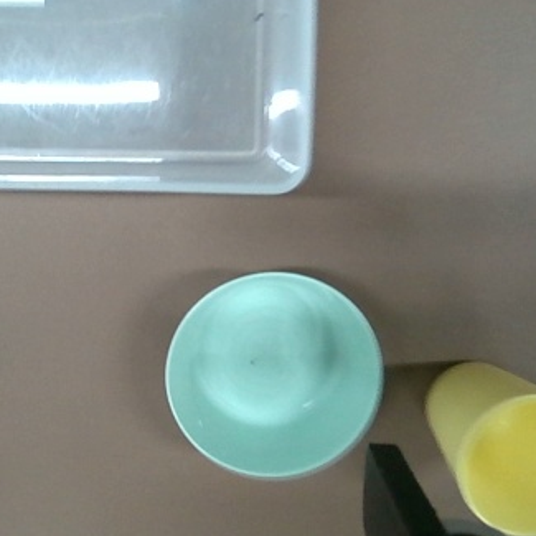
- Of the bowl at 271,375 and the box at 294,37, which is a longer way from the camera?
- The bowl
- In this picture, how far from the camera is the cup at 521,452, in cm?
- 37.1 centimetres
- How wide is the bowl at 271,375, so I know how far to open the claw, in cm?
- 12.2 centimetres
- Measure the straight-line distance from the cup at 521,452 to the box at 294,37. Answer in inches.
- 10.7 inches
